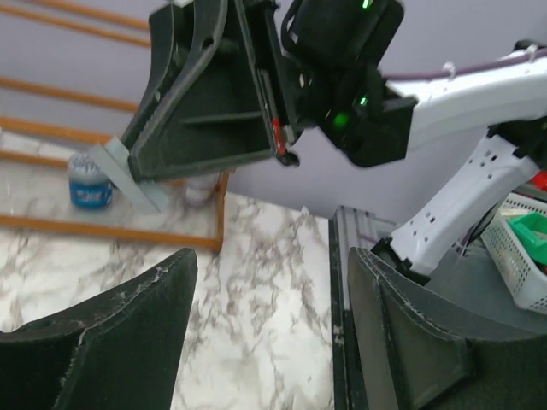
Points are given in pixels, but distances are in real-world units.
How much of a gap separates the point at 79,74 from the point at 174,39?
1.838 ft

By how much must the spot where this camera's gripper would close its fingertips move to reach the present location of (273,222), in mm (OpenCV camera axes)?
(1, 15, 597)

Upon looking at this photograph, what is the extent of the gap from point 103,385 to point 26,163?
745mm

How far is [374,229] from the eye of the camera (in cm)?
80.9

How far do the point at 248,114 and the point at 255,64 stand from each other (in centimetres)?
3.3

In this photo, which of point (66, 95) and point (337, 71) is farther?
point (66, 95)

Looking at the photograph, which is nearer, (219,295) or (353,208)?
(219,295)

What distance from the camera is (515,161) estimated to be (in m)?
0.421

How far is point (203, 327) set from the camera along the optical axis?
512mm

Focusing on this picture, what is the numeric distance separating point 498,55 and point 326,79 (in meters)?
0.508

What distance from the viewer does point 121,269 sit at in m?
0.559

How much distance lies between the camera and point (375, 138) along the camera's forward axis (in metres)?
0.305

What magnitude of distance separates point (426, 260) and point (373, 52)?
310 mm

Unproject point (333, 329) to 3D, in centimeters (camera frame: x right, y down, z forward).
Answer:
(9.3, 19.2, 56.4)

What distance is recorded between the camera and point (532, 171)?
0.423 m

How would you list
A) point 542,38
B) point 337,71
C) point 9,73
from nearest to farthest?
1. point 337,71
2. point 542,38
3. point 9,73

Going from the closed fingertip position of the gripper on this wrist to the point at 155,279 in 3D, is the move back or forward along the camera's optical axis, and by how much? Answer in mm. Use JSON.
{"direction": "back", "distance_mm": 42}

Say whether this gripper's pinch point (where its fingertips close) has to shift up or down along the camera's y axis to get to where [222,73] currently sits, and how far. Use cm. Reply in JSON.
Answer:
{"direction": "up", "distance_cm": 9.1}

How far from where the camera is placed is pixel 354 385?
19.01 inches

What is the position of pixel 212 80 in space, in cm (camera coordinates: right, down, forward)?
(-3.2, -6.4, 19.4)

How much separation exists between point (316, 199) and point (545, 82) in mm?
528

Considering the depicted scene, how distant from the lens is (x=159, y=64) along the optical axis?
0.210m

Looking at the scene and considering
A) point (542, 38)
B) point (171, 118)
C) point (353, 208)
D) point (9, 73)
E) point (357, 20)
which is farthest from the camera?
point (353, 208)

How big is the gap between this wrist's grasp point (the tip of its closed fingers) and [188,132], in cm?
7.2

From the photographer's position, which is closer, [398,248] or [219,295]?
[398,248]

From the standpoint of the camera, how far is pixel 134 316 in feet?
0.291

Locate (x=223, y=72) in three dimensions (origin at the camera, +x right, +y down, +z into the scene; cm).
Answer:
(-2.7, -7.2, 20.2)
